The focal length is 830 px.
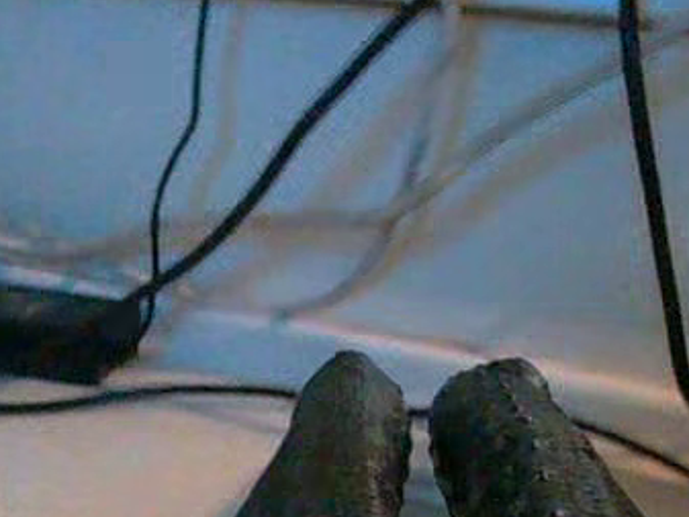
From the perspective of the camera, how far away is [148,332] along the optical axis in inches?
17.71

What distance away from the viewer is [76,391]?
1.373 ft

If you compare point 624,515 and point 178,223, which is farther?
point 178,223

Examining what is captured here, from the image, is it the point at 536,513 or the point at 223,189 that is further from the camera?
the point at 223,189

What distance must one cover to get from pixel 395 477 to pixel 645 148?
9.01 inches

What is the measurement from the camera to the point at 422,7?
0.317m

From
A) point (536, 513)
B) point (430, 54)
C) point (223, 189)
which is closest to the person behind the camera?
point (536, 513)

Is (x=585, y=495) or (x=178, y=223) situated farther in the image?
(x=178, y=223)

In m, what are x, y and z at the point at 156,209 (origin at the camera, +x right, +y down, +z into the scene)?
(-0.093, -0.024, 0.408)

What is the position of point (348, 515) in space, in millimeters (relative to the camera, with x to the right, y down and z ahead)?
(0, 22, 69)

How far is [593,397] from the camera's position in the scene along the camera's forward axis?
382 millimetres

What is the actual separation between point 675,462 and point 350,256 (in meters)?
0.182

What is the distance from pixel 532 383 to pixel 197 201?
348 mm

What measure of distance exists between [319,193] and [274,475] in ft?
1.078

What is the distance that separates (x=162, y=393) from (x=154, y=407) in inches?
0.59

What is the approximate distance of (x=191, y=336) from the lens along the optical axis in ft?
1.459

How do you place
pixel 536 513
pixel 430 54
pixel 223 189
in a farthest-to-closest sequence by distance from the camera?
pixel 223 189 > pixel 430 54 > pixel 536 513

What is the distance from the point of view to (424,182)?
380mm

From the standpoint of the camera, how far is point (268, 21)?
39.1cm

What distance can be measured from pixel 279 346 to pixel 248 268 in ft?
0.147

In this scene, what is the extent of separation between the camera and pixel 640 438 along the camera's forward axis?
373mm

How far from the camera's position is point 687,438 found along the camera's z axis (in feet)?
1.204

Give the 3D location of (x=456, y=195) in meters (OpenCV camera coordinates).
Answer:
(0.051, -0.029, 0.381)
